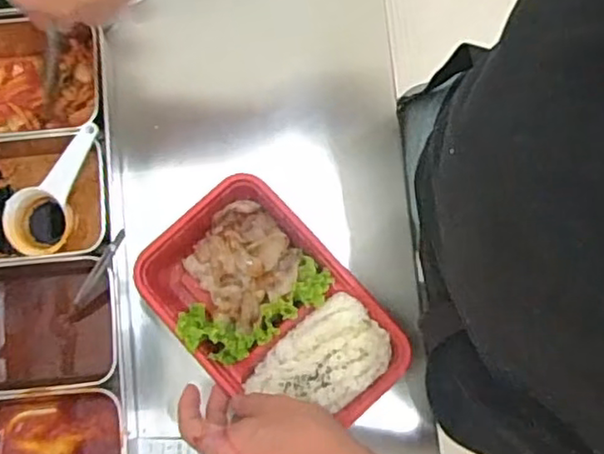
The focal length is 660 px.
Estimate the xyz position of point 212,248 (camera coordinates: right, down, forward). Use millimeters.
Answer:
(-76, 19, 562)

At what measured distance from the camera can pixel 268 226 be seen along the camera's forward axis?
567mm

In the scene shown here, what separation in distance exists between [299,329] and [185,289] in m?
0.110

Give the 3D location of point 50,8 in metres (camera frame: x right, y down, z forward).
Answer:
(-0.161, -0.139, 0.426)

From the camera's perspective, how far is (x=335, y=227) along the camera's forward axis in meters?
1.083

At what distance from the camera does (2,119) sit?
59.9 cm

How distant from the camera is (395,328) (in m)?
0.540

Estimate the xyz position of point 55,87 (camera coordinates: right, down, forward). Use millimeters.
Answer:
(-218, -123, 585)

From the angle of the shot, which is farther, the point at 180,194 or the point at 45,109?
the point at 180,194

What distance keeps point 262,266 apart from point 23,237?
20.3cm

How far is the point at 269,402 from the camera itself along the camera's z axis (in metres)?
0.471

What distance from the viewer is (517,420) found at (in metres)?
0.422

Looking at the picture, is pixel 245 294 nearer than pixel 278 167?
Yes

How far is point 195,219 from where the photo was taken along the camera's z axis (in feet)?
1.833

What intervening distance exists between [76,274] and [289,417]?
0.240 m

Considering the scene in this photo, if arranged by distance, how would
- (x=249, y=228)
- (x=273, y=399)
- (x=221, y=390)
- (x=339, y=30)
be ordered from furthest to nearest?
(x=339, y=30) > (x=249, y=228) > (x=221, y=390) > (x=273, y=399)

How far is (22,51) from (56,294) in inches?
8.85

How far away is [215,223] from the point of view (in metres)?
0.577

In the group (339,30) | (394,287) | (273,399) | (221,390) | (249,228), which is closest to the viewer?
(273,399)

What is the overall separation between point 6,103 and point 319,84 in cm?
42.4

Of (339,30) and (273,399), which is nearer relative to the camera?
(273,399)

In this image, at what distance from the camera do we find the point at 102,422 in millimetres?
549

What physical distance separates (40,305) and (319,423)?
27.6cm
